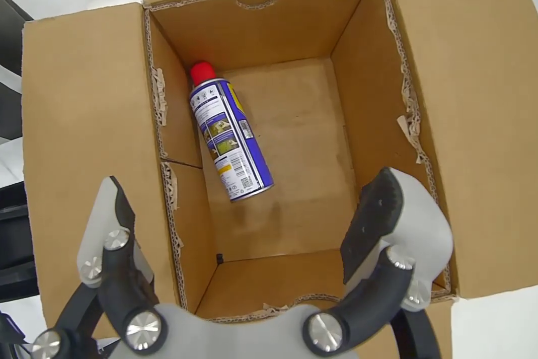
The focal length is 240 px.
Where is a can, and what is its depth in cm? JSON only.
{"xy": [229, 135], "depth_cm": 29.8}
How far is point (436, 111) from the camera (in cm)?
19.5
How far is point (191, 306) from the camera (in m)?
0.223
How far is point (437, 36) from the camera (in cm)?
19.6
